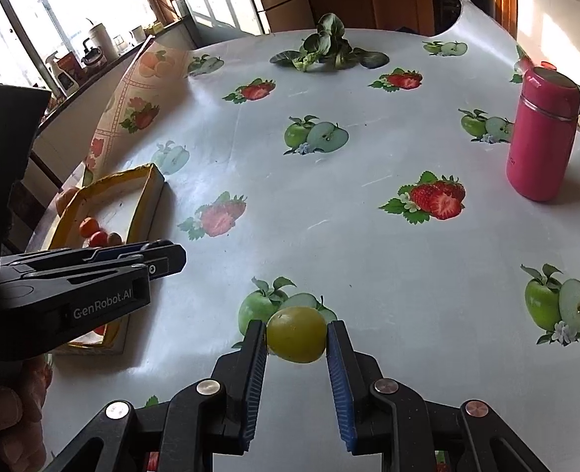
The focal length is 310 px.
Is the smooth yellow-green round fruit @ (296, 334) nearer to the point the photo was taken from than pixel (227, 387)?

no

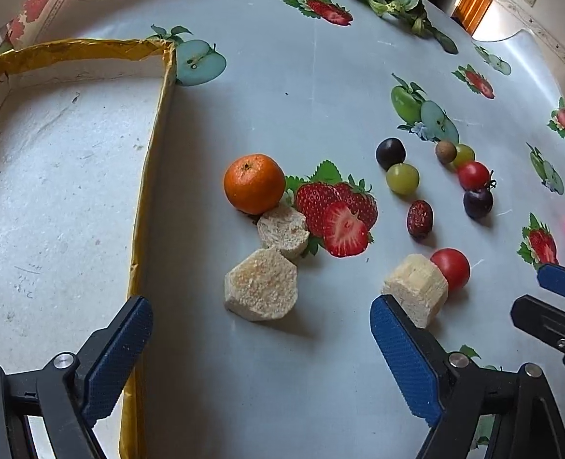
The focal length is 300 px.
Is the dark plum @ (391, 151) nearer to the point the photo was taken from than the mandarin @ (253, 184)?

no

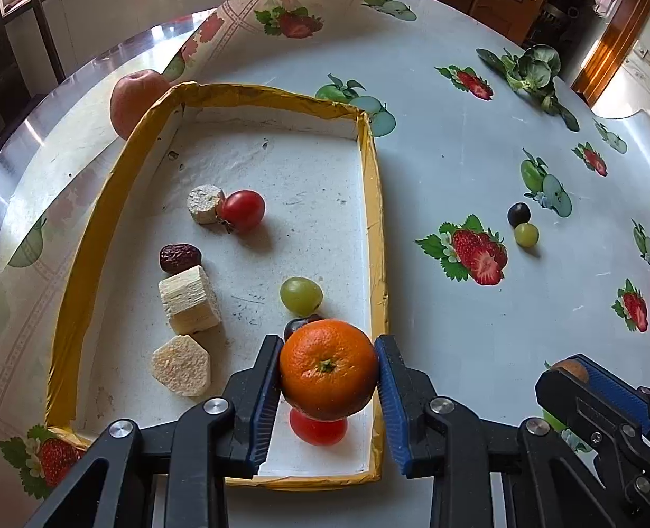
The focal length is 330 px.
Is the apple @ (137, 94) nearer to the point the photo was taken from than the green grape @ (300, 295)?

no

